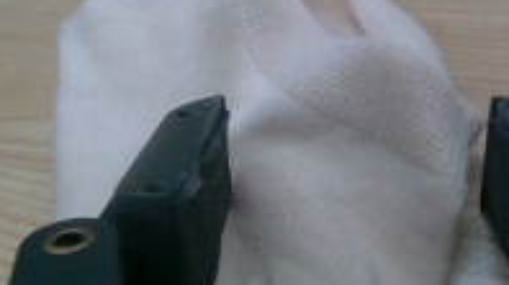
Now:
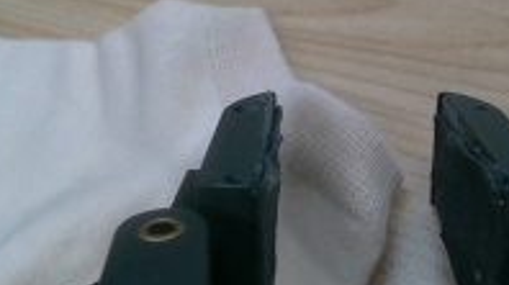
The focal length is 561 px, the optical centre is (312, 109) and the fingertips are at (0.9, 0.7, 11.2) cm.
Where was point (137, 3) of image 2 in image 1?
[3, 145]
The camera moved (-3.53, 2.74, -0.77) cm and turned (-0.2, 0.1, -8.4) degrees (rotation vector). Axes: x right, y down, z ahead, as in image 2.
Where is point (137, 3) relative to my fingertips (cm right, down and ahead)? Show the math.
In image 1: (3, 145)
Lens distortion: small
Corrected for the turn = (3, 145) rotated by (0.2, -0.1, 8.4) degrees = (0, 97)
Parallax in x = 0 - 137 = -137 px
Pixels from centre = 0 - 312 = -312 px
Depth = (focal length * move right - pixels from centre * move ahead) / parallax = (561 * (-3.53) - (-312) * (-0.77)) / (-137) = (-1980.33 - 240.24) / (-137) = -2220.57 / (-137) = 16.2 cm
Right of the camera = (x - centre x) * depth / focal length = (137 - 312) * 16.2 / 561 = -5.1 cm
Down from the camera = (y - centre y) * depth / focal length = (3 - 109) * 16.2 / 561 = -3.1 cm
Offset = (right, down, depth) - fingertips = (-5.1, -3.1, 16.2) - (0.9, 0.7, 11.2) = (-6.0, -3.8, 5.0) cm
Would closing now pinch that exact spot? no
